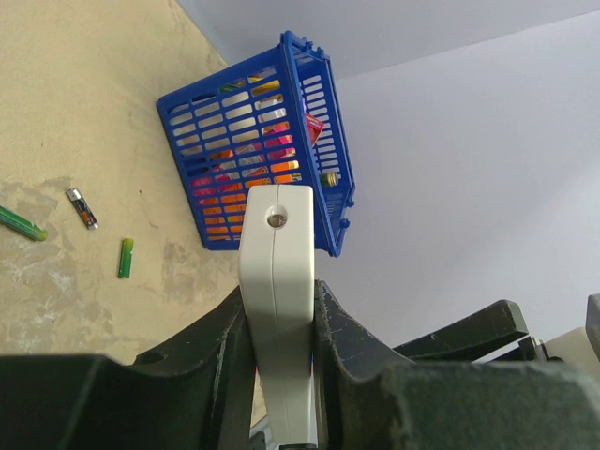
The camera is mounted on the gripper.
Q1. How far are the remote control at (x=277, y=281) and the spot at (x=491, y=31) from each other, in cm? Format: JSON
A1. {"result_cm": 95.3}

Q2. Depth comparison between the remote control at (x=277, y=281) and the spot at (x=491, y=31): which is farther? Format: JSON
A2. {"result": "spot at (x=491, y=31)"}

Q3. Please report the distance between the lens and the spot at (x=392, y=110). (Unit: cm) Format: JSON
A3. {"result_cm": 87.1}

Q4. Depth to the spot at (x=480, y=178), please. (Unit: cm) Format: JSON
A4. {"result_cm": 78.7}

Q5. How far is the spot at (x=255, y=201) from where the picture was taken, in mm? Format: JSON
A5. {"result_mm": 105}

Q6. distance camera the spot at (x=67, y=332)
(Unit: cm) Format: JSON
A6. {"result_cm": 31.9}

